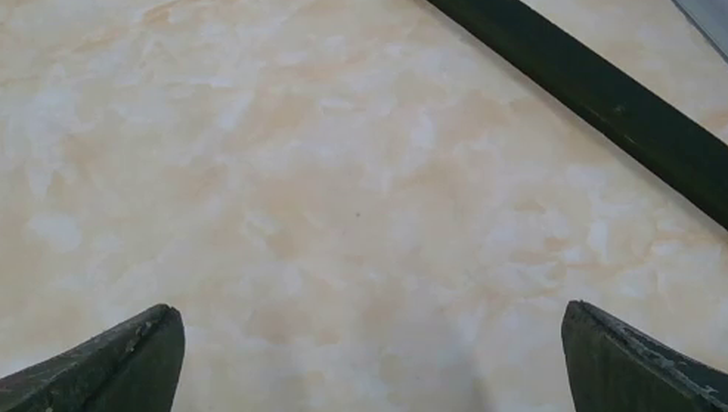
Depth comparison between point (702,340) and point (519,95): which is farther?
Point (519,95).
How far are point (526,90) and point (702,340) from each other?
12.7 cm.
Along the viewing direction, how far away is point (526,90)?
28.2 cm.
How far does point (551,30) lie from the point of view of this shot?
28.7 cm.
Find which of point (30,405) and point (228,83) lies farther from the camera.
Point (228,83).
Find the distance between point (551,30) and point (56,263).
22.9 cm.
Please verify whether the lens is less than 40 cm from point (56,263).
Yes.
